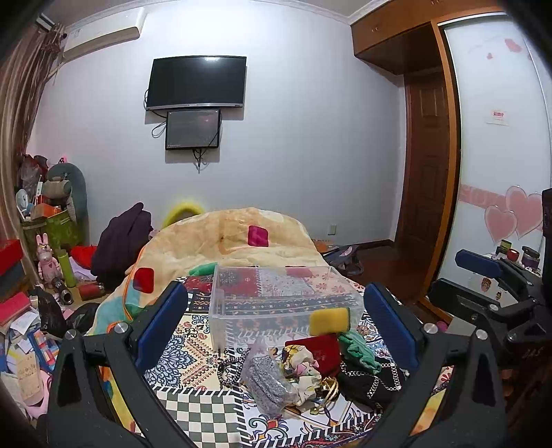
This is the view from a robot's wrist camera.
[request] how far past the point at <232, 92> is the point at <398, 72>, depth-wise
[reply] around 0.34 m
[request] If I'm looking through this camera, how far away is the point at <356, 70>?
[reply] around 1.58 m
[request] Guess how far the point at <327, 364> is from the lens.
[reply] around 0.21 m
